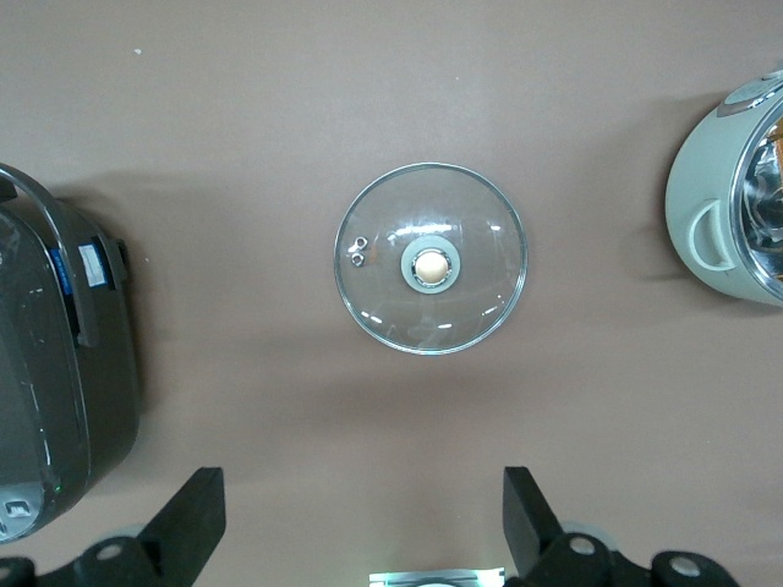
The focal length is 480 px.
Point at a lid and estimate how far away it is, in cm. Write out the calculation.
Position in the image: (431, 250)
Edges: (334, 258), (526, 258)
Apparent size = 526 − 334 = 192 px
Actual size ≈ 24.0 cm
Depth = focal length × actual size ÷ apparent size = 480 × 24.0 ÷ 192 = 60.0 cm
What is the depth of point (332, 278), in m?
0.60
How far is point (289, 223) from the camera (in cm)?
58.6
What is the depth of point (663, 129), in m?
0.56
